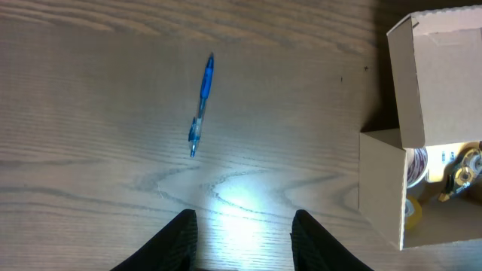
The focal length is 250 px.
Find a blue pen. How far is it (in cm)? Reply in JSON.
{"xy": [194, 132], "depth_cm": 34.9}
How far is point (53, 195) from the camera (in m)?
0.363
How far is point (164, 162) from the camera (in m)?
0.363
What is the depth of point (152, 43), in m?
0.323
